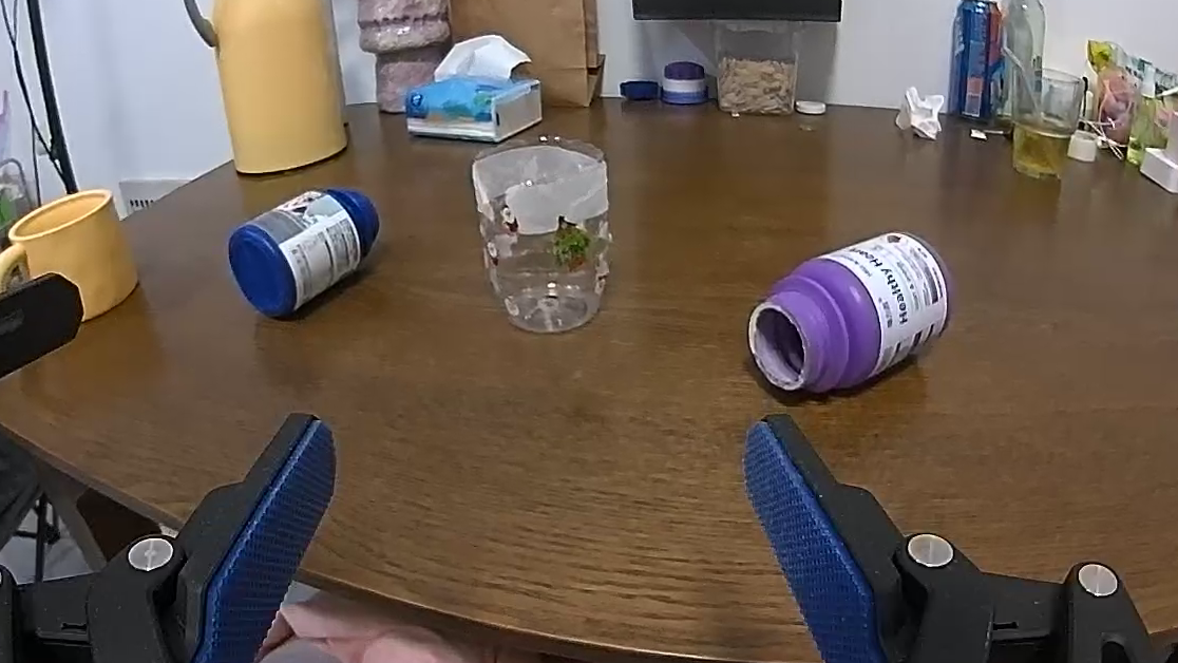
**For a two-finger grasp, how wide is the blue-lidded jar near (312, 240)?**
6.0 centimetres

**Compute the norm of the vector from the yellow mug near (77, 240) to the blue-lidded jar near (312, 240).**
Roughly 19.4 centimetres in a straight line.

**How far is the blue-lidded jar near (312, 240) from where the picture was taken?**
Around 38.0 centimetres.

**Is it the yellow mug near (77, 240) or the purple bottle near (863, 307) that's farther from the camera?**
That's the yellow mug.

